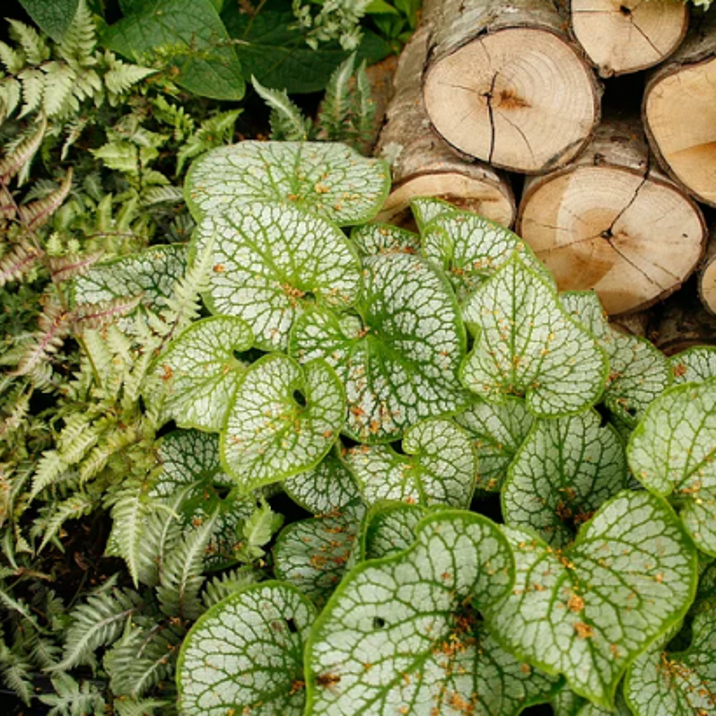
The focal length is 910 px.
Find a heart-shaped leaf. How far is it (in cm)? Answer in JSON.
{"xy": [598, 592], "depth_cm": 55.0}
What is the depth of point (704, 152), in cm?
71.4
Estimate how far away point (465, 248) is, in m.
0.705
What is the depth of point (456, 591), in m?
0.557
